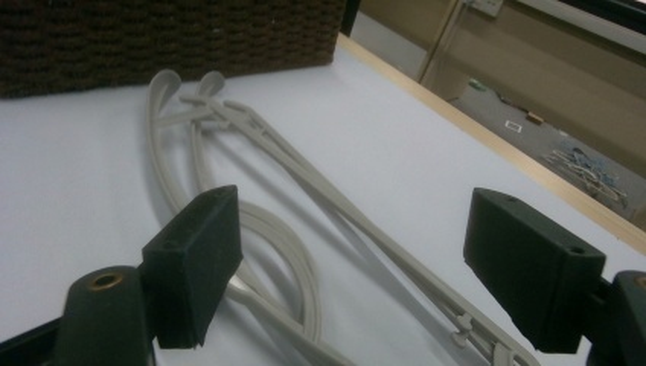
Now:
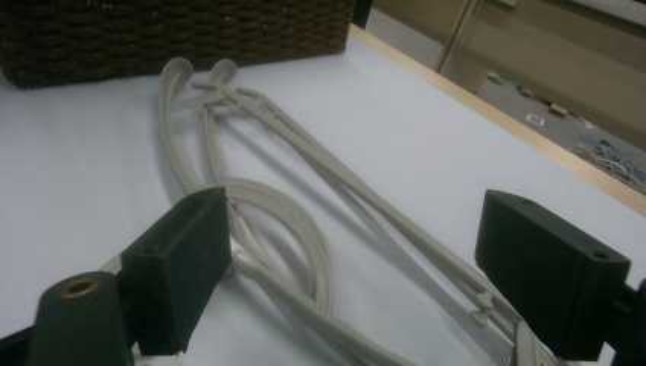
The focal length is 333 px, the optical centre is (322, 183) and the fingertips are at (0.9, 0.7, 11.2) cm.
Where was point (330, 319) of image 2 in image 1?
[318, 345]
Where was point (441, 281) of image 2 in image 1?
[423, 301]
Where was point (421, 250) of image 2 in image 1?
[406, 272]
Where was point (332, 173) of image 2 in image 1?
[319, 192]
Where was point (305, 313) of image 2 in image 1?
[294, 338]
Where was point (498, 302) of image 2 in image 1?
[477, 324]
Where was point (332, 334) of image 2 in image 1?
[320, 359]
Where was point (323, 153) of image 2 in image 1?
[310, 170]
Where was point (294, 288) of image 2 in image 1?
[283, 313]
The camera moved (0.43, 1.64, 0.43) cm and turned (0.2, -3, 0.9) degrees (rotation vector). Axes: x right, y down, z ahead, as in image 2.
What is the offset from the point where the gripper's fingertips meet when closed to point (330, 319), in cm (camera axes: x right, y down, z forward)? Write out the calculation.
Match in image 1: (318, 345)
Lens distortion: small
Corrected for the turn = (318, 345) rotated by (-0.2, 3, -0.9) degrees = (338, 346)
Parallax in y = 346 - 319 = 27 px
Pixels from centre = 346 - 183 = 163 px
Depth = (focal length · move down - pixels from centre · move ahead) / parallax = (333 · 1.64 - 163 · 0.43) / 27 = (546.12 - 70.09) / 27 = 476.03 / 27 = 17.6 cm
Right of the camera = (x - centre x) · depth / focal length = (330 - 322) · 17.6 / 333 = 0.4 cm
Down from the camera = (y - centre y) · depth / focal length = (319 - 183) · 17.6 / 333 = 7.2 cm
From the fingertips = (right, down, depth) - fingertips = (0.4, 7.2, 17.6) - (0.9, 0.7, 11.2) = (-0.5, 6.5, 6.4) cm
Between the fingers? no
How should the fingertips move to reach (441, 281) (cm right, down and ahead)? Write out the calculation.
Match in image 1: (423, 301)
Lens distortion: small
Corrected for the turn = (423, 301) rotated by (-0.2, 3, -0.9) degrees = (444, 303)
Parallax in y = 303 - 281 = 22 px
Pixels from centre = 303 - 183 = 120 px
Depth = (focal length · move down - pixels from centre · move ahead) / parallax = (333 · 1.64 - 120 · 0.43) / 22 = (546.12 - 51.6) / 22 = 494.52 / 22 = 22.5 cm
Right of the camera = (x - centre x) · depth / focal length = (441 - 322) · 22.5 / 333 = 8.0 cm
Down from the camera = (y - centre y) · depth / focal length = (281 - 183) · 22.5 / 333 = 6.6 cm
From the fingertips = (right, down, depth) - fingertips = (8.0, 6.6, 22.5) - (0.9, 0.7, 11.2) = (7.1, 5.9, 11.3) cm
Between the fingers? no
